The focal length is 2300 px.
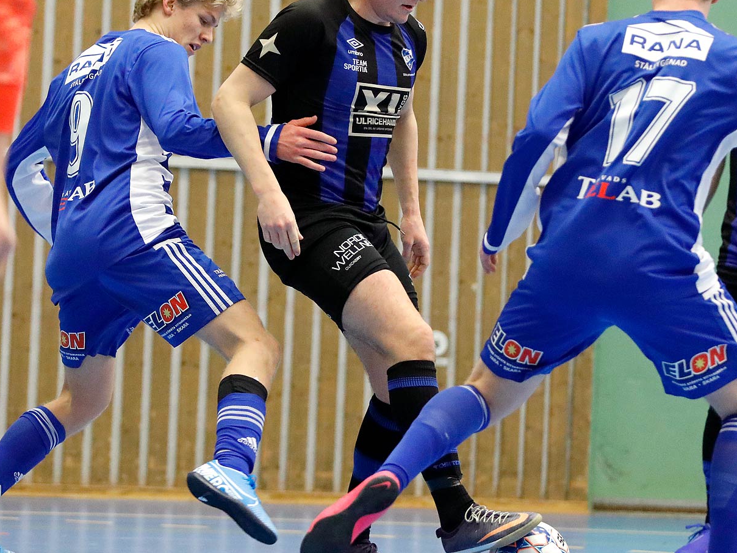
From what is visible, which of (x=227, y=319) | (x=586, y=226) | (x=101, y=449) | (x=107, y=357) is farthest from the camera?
(x=101, y=449)

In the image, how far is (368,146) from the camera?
7.23 metres

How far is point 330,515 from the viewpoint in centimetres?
506

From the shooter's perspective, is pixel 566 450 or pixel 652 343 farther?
pixel 566 450

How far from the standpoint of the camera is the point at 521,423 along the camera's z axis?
49.6ft

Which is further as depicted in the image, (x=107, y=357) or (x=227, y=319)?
(x=107, y=357)

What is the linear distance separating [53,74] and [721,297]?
10.1m

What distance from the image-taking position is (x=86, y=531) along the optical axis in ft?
31.8

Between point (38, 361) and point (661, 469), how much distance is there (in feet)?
13.5

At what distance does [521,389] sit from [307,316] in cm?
926

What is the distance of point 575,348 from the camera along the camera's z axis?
561 cm

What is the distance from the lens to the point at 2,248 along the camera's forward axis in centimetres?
298

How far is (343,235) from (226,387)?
786 mm

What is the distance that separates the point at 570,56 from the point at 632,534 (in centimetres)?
628

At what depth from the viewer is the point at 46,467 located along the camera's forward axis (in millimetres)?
14607

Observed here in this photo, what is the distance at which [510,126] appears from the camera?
1525 centimetres

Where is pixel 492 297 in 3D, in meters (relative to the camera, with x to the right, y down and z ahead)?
(0.81, 0.14, 15.15)

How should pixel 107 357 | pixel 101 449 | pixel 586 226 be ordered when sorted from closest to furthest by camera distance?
1. pixel 586 226
2. pixel 107 357
3. pixel 101 449

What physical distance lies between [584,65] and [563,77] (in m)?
0.06

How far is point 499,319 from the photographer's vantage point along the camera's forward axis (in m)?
5.59

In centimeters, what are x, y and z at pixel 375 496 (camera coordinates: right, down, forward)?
(2, 49, 510)

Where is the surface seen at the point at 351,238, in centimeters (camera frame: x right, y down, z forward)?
(-5, -11, 673)

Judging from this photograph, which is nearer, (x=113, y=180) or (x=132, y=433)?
(x=113, y=180)
